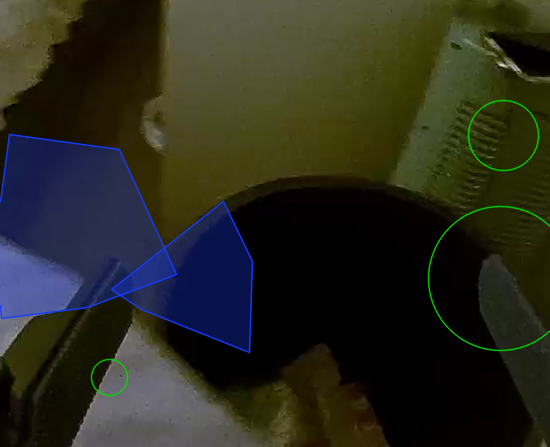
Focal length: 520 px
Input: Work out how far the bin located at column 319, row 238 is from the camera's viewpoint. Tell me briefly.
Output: Close to 44.3 centimetres.
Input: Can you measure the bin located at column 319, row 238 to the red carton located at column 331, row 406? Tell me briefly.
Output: 20.4 centimetres or so.
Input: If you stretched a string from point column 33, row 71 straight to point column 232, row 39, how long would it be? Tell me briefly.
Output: Roughly 35.7 centimetres.
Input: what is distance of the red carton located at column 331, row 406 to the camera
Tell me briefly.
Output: 52.8 centimetres.
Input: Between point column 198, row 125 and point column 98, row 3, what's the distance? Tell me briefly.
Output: Approximately 54.6 centimetres.
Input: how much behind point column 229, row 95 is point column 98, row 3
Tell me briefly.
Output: by 36.1 centimetres
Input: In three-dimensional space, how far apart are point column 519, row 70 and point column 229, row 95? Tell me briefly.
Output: 36.6 centimetres or so.
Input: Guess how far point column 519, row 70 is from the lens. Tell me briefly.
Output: 39.2 centimetres from the camera.
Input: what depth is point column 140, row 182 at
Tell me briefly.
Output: Somewhere near 101.4 centimetres.
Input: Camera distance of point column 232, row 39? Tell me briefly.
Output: 57.6 centimetres.
